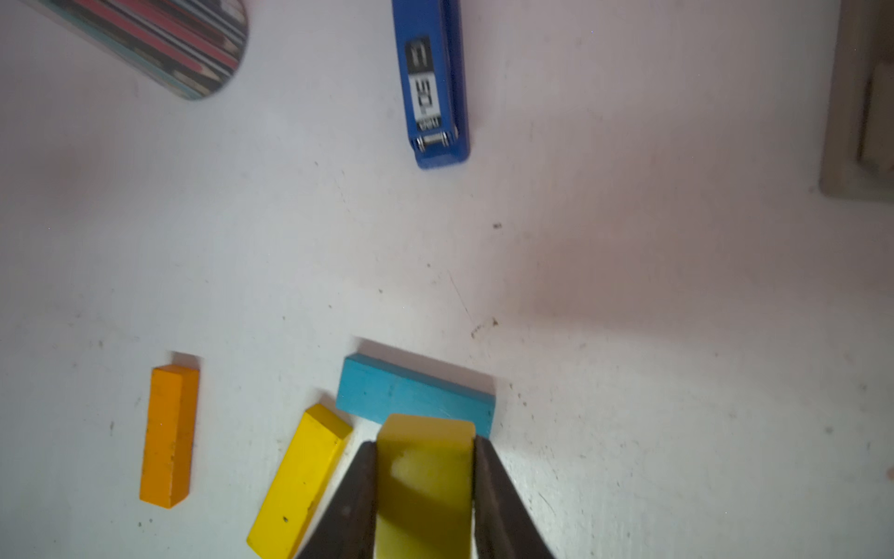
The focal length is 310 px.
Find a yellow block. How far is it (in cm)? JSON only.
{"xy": [314, 451], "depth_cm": 19.0}
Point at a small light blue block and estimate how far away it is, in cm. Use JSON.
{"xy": [380, 389], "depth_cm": 18.0}
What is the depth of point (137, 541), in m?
0.236
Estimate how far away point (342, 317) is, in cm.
20.5
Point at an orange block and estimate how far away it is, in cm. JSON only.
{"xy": [165, 451], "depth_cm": 21.6}
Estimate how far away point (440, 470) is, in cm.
8.2
